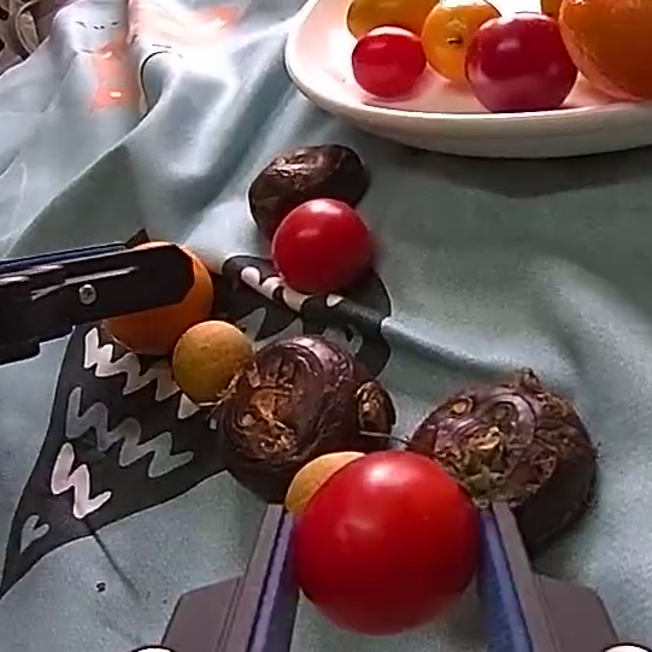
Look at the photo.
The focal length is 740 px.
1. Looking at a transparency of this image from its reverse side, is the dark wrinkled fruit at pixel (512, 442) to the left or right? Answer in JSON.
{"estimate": "left"}
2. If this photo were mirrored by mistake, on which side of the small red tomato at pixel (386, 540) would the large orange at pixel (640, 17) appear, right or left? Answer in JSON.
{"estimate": "left"}
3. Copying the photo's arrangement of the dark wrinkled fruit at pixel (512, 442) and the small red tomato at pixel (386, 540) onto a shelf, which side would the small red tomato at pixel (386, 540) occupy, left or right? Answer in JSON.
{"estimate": "left"}
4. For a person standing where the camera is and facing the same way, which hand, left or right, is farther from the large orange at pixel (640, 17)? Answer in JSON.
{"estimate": "left"}
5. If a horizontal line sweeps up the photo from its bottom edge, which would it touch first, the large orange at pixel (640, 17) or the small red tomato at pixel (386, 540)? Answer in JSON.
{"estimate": "the small red tomato"}
